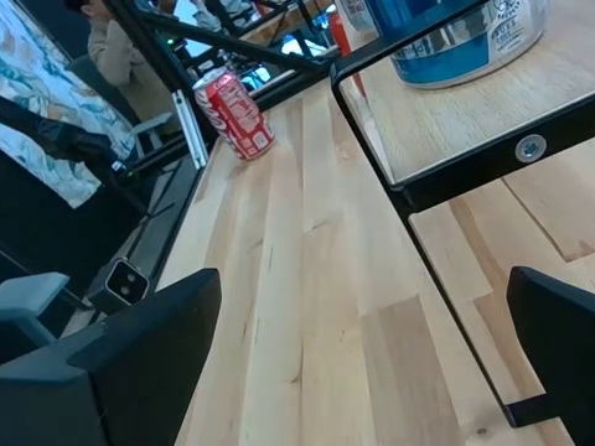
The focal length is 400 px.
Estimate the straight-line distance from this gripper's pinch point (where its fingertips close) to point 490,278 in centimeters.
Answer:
17.4

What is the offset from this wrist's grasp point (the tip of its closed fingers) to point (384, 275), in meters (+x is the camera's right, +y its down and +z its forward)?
(0.046, 0.021, 0.192)

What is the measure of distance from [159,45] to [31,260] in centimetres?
180.4

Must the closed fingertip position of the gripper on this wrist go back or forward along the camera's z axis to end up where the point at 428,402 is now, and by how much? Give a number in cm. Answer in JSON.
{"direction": "forward", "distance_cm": 10.7}

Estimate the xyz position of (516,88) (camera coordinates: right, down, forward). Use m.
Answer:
(0.064, -0.040, 0.112)

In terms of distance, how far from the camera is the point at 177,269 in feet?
1.585

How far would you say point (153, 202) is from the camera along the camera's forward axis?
0.736 metres

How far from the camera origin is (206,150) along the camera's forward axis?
753 mm

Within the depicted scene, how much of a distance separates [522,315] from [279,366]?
0.224 m

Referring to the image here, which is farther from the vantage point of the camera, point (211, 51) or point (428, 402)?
point (211, 51)

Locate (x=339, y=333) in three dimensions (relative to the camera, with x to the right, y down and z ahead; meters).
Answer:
(0.030, 0.079, 0.284)

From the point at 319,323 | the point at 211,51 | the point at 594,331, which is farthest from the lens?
the point at 211,51

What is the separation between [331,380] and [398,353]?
0.048 meters

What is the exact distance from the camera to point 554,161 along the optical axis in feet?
0.937

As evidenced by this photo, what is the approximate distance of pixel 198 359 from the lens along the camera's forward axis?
96 mm

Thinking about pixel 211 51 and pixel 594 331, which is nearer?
pixel 594 331

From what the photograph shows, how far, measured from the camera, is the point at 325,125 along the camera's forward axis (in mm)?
564

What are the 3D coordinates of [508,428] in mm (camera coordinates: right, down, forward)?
(102, 99, 184)

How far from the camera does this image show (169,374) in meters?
0.083

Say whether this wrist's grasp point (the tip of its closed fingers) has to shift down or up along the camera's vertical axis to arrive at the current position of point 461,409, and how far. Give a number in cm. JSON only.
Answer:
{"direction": "down", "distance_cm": 7.9}

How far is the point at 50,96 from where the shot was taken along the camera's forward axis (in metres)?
3.097

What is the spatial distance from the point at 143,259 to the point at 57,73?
10.718 feet

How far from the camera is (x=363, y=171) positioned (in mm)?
421

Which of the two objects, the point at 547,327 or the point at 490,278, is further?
the point at 490,278

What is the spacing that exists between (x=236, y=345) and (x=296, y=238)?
0.118 m

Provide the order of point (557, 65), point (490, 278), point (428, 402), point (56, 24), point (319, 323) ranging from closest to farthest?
1. point (557, 65)
2. point (428, 402)
3. point (490, 278)
4. point (319, 323)
5. point (56, 24)

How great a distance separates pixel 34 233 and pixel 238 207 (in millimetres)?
2111
